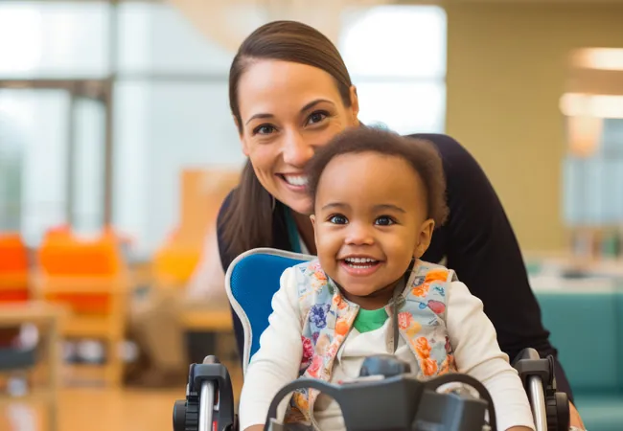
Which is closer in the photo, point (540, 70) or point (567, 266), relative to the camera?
point (567, 266)

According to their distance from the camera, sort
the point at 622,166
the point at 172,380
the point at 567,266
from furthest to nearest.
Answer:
the point at 622,166 → the point at 172,380 → the point at 567,266

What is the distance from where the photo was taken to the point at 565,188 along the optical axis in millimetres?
10992

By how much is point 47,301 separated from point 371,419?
6.92m

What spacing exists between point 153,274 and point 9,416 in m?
2.31

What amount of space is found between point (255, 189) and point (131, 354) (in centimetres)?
722

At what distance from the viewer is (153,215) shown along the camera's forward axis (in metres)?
11.4

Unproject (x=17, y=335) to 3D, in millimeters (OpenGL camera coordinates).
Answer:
(-1628, -666, -5680)

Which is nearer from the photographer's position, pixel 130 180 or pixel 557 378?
pixel 557 378

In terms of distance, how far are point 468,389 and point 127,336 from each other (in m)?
6.61

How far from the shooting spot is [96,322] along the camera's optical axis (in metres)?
7.75

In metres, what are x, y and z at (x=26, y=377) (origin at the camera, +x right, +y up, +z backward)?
(-2.14, -1.22, -7.69)

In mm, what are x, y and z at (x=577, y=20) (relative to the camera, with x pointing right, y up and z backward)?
(2862, 2099, -11031)

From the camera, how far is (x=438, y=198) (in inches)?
57.7

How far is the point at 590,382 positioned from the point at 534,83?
790cm

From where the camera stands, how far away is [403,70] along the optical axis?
11.1 meters

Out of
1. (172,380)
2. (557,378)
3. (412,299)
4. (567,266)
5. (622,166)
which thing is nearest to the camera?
(412,299)

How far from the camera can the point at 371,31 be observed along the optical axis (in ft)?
36.6

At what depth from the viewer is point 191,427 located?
147cm

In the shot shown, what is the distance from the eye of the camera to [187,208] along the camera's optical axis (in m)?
8.71

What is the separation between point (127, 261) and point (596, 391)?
6.22 meters

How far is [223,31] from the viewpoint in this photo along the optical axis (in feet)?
23.0

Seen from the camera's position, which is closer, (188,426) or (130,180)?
(188,426)
